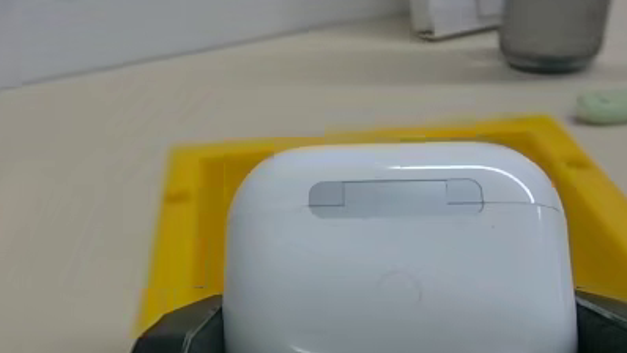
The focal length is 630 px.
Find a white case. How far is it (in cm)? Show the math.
Location: (399, 287)
Edges: (224, 289), (572, 289)
Apparent size = 572 - 224 = 348 px
Physical size ≈ 5.0 cm
Depth = focal length * physical size / apparent size = 630 * 5.0 / 348 = 9.1 cm
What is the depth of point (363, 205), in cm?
9.2
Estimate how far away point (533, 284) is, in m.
0.086
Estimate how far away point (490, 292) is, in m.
0.085
